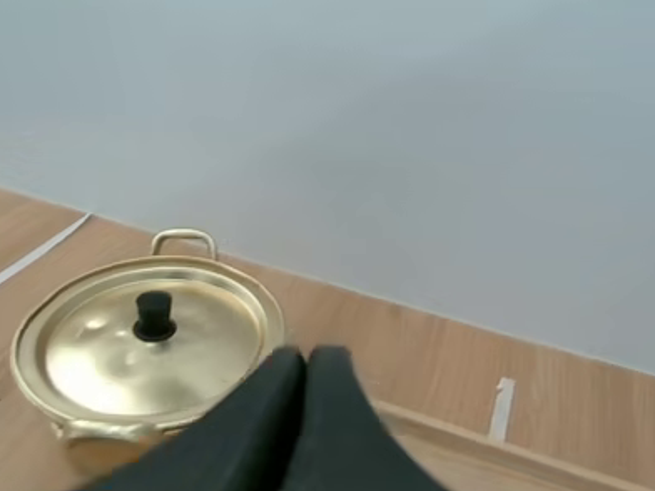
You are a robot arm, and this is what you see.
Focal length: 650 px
Query: The spot at pixel (52,379) and the spot at pixel (410,25): which is further from the camera?
A: the spot at pixel (52,379)
B: the spot at pixel (410,25)
Result: B
Query: Looking at this photo, what's the depth of the spot at pixel (370,151)?
A: 211 millimeters
B: 339 millimeters
C: 543 millimeters
Result: C
Query: From this vantage point, how far off is the spot at pixel (418,147)?
A: 525 millimeters
B: 2156 millimeters
C: 1064 millimeters
Result: A
Query: What's the camera's distance to the spot at pixel (552,102)?
A: 737 millimeters
B: 466 millimeters
Result: B
Query: Please report the distance between the lens and the spot at pixel (117,488).
A: 67 millimeters
B: 41 millimeters
Result: A
Query: Between the spot at pixel (114,296) and the spot at pixel (552,102), how far is it?
A: 190 millimeters
B: 57 millimeters
C: 104 millimeters
D: 347 millimeters
Result: D
Query: What is the direct line distance between the spot at pixel (418,147) and the spot at pixel (117,488)?
A: 479 millimeters
B: 875 millimeters
Result: A
